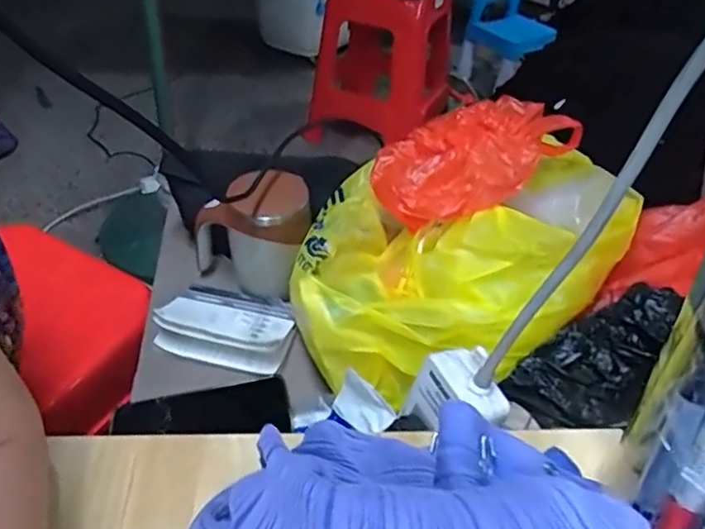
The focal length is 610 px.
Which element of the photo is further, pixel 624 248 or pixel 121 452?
pixel 624 248

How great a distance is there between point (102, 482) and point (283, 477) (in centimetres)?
17.3

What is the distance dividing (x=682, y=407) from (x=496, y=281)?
0.280m

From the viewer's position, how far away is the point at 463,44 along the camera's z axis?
2.613 metres

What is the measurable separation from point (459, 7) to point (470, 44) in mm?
217

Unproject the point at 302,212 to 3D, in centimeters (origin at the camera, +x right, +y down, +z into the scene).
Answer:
(-5.6, -5.8, 67.9)

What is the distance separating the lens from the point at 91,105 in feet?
6.855

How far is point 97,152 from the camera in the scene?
1966mm

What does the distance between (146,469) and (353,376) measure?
0.205m

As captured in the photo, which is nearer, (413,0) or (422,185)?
(422,185)

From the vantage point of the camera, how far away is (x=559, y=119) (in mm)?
629

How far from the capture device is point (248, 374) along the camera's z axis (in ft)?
2.078

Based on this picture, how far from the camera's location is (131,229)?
67.89 inches

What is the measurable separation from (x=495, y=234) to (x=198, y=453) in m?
0.339

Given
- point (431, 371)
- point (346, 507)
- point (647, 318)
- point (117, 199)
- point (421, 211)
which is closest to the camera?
point (346, 507)

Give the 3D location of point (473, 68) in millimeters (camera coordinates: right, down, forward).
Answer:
(530, -864, 2679)

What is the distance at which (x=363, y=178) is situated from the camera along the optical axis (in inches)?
26.99

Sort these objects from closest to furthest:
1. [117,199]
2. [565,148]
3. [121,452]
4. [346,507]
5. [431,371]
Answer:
1. [346,507]
2. [121,452]
3. [431,371]
4. [565,148]
5. [117,199]

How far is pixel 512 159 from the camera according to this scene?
605 millimetres

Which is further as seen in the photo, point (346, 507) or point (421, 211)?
point (421, 211)

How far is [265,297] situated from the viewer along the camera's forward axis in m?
0.708

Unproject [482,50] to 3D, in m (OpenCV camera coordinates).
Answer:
(0.552, -0.912, 2.595)

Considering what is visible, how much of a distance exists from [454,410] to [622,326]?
1.040ft
